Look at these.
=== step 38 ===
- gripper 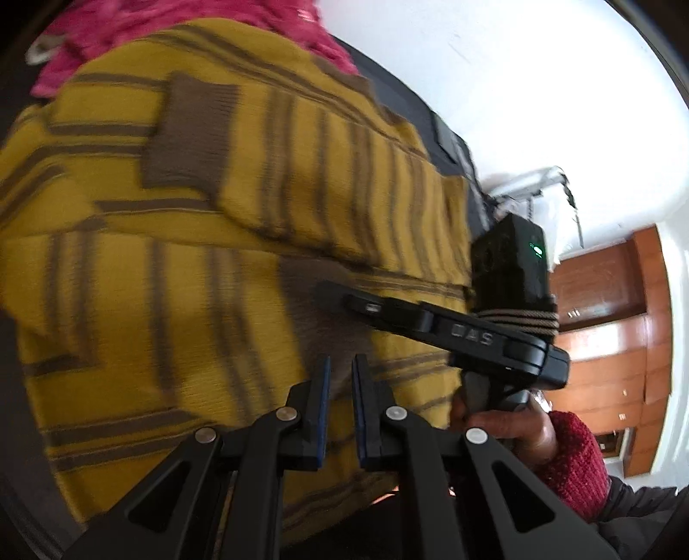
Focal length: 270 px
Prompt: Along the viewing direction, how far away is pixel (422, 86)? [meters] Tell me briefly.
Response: The z-distance from the camera to pixel (422, 86) is 0.453 meters.

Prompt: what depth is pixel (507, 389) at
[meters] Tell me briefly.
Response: The range from the camera to pixel (507, 389) is 0.142 meters.

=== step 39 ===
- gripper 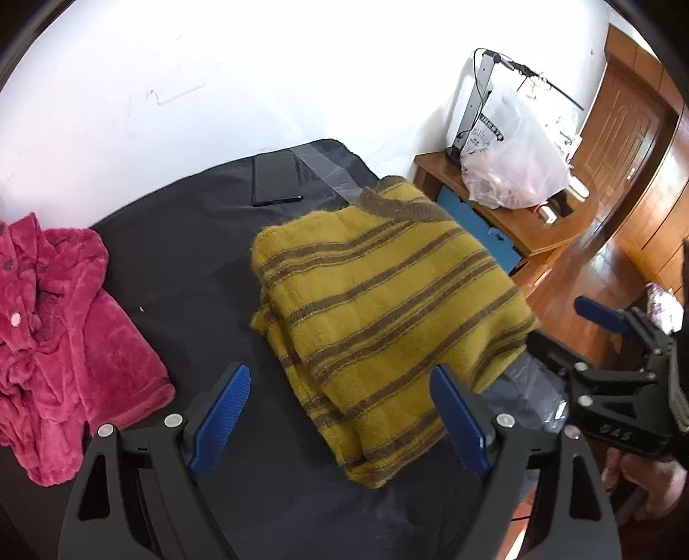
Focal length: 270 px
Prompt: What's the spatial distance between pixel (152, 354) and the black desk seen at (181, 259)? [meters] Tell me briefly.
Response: The distance from pixel (152, 354) to the black desk seen at (181, 259) is 0.142 meters.

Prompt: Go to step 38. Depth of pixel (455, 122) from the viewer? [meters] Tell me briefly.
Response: Pixel (455, 122) sits 0.578 meters from the camera.

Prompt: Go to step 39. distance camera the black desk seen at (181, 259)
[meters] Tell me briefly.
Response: The distance between the lens and the black desk seen at (181, 259) is 0.307 meters.

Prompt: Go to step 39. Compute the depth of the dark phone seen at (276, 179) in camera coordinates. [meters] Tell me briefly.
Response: The camera sees the dark phone seen at (276, 179) at a depth of 0.402 meters.

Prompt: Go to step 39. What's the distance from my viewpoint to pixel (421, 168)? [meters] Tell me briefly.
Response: In camera coordinates, pixel (421, 168) has a depth of 0.770 meters.

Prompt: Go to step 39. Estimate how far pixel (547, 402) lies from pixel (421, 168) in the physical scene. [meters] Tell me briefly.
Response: Pixel (421, 168) and pixel (547, 402) sit about 0.758 meters from each other.

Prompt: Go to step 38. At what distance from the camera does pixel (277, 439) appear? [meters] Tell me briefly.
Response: Pixel (277, 439) sits 0.067 meters from the camera.

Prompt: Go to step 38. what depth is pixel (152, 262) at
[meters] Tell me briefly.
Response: The camera is separated from pixel (152, 262) by 0.109 meters.

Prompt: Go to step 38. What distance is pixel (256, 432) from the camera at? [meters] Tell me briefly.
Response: From where the picture was taken, pixel (256, 432) is about 0.068 meters away.

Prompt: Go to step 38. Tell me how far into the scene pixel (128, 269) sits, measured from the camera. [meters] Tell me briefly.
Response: Pixel (128, 269) sits 0.098 meters from the camera.

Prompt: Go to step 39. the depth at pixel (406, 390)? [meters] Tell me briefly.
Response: From the lens, pixel (406, 390) is about 0.193 meters away.

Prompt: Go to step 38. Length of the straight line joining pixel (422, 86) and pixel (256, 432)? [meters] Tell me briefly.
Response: The direct distance between pixel (422, 86) and pixel (256, 432) works out to 0.673 meters.

